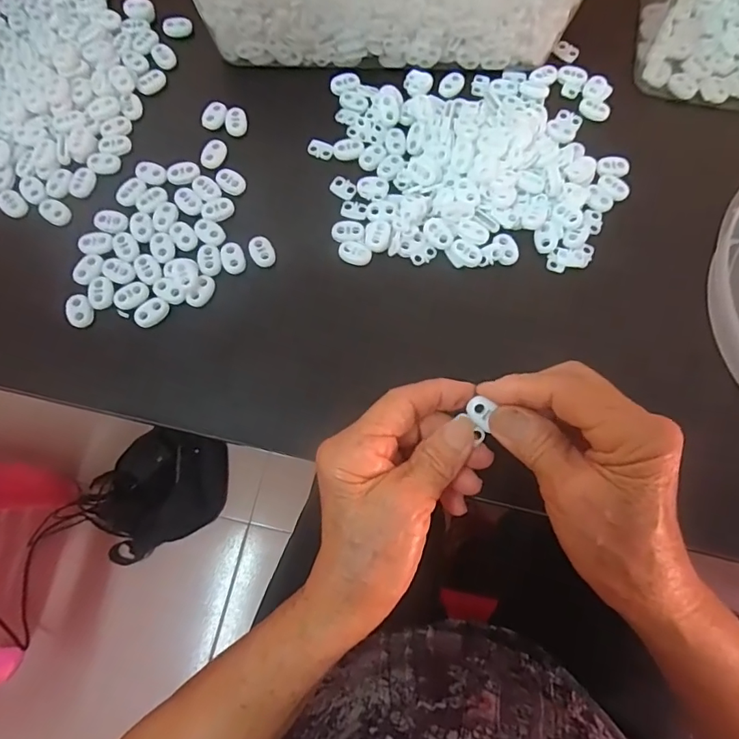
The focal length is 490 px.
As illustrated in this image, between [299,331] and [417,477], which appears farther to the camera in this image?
[299,331]

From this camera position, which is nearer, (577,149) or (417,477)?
(417,477)

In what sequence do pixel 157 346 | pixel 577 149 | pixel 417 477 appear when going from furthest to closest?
1. pixel 577 149
2. pixel 157 346
3. pixel 417 477

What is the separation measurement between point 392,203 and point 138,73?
221mm

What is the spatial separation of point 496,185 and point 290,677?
0.31m

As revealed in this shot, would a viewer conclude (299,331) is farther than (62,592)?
No

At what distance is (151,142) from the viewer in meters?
0.37

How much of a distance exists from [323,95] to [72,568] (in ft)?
3.40

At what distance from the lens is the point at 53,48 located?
36.6 centimetres

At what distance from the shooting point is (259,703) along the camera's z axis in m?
0.24

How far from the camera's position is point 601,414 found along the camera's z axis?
0.21m

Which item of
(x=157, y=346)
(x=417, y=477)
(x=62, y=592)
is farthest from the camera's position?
(x=62, y=592)

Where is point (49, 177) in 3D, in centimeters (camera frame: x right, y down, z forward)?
(-22.5, -13.5, 34.5)

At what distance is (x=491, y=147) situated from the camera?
334 mm

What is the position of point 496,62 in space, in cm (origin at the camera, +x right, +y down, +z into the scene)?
(9.6, -23.4, 37.5)

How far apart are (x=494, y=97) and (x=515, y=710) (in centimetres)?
42.4

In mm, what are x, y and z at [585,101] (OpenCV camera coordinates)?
(163, -202, 370)

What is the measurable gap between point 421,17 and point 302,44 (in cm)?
8.9

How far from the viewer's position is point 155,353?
0.32 meters

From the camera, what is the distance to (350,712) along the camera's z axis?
317 millimetres

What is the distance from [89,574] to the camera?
39.45 inches

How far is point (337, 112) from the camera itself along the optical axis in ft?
1.20

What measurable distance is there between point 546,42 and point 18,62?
389mm
